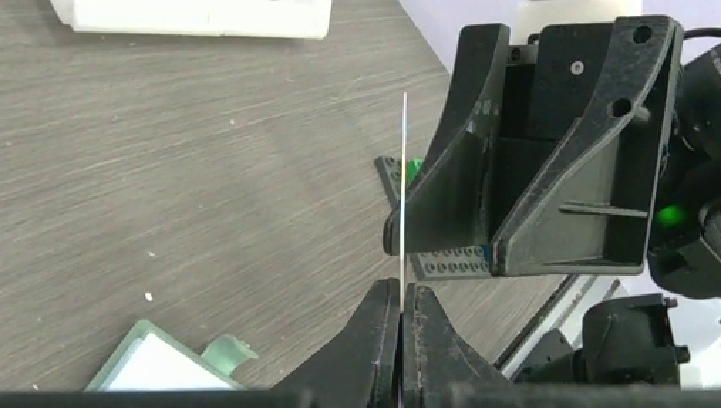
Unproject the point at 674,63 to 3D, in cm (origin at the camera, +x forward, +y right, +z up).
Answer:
(22.9, 12.2, 5.4)

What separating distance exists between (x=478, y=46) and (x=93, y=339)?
0.257 metres

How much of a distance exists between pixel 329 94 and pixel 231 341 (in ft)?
0.967

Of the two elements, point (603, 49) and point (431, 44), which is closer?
point (603, 49)

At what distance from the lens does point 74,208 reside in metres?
0.381

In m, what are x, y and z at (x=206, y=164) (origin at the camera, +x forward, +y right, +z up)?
(0.461, -0.111, 0.029)

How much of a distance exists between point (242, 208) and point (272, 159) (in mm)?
62

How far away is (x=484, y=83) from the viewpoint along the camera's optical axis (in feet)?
0.842

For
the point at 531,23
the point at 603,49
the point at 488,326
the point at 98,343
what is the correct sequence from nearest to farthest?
the point at 603,49 < the point at 531,23 < the point at 98,343 < the point at 488,326

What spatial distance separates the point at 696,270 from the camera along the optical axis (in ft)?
1.071

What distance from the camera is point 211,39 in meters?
0.537

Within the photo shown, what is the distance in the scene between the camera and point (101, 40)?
0.462 metres

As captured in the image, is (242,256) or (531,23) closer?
(531,23)

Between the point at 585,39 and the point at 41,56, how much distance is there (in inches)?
13.77

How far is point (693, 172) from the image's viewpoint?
31.4 centimetres

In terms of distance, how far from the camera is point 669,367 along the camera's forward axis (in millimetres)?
424

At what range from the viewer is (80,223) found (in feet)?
1.238

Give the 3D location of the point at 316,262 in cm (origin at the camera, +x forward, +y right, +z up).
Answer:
(47.8, -3.3, -4.5)

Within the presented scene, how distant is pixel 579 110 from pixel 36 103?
331 millimetres

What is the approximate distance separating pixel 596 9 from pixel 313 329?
0.283 meters

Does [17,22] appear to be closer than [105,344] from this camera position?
No

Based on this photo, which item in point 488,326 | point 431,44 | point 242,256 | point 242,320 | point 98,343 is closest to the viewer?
point 98,343

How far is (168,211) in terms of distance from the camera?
420 mm
